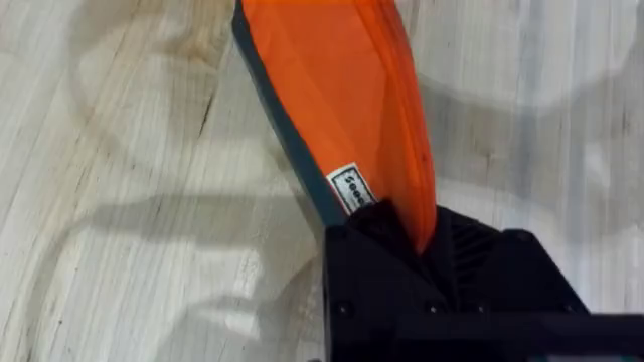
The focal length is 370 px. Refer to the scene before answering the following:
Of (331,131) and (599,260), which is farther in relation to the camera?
(599,260)

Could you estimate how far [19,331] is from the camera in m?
0.205

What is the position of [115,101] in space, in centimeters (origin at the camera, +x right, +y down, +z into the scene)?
(-13.2, -5.4, 23.8)

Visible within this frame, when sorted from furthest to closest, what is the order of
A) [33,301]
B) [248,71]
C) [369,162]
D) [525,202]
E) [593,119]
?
[593,119], [525,202], [248,71], [33,301], [369,162]

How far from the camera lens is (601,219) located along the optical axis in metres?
0.294

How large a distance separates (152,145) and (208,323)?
0.388 feet

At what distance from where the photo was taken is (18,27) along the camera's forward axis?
23.4 cm

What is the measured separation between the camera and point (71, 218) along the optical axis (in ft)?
0.723

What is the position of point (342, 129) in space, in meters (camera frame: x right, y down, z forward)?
(0.012, -0.029, 0.192)

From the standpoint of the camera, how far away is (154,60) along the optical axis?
247mm

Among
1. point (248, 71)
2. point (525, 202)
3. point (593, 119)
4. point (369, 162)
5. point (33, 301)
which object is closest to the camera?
point (369, 162)

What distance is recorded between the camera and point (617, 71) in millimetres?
326

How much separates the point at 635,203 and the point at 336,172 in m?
0.275

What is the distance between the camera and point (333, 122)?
193 mm

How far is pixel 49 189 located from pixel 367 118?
19.4cm

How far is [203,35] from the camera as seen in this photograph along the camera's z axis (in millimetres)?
257

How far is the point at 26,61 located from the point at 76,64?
0.094 feet

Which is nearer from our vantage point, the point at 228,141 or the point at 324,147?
the point at 324,147

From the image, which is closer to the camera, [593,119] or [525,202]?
[525,202]

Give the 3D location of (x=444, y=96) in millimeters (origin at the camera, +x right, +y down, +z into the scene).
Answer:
(98, -69, 286)

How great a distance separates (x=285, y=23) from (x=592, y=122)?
0.276 metres

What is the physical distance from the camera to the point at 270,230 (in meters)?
0.242

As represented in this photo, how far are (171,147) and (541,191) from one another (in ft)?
0.910
